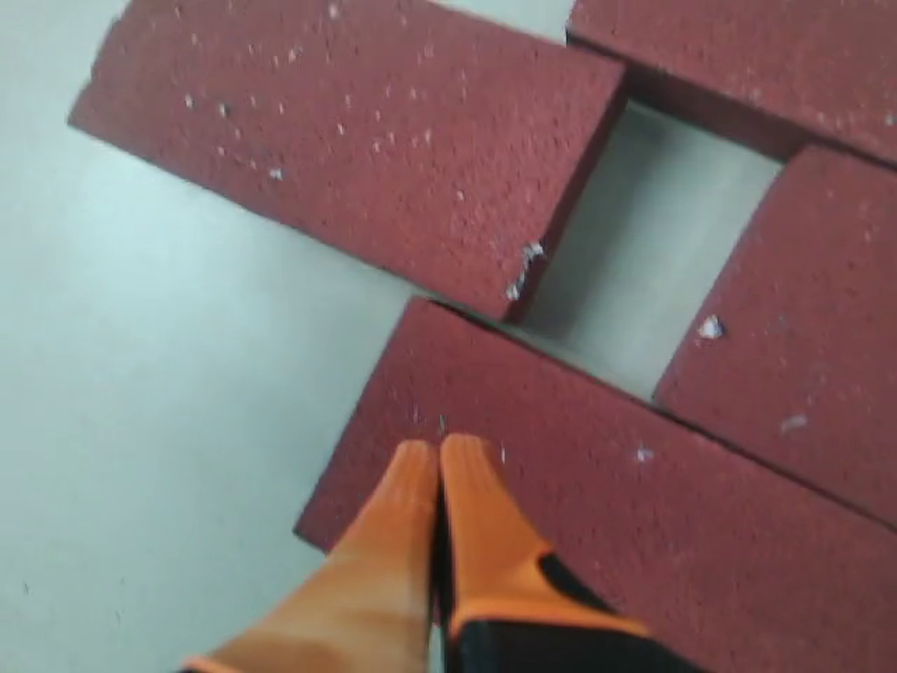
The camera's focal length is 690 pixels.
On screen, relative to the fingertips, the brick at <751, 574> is lower.
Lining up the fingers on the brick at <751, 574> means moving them 0.114 meters to the right and 0.110 meters down.
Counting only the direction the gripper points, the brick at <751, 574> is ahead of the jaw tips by 0.104 meters.
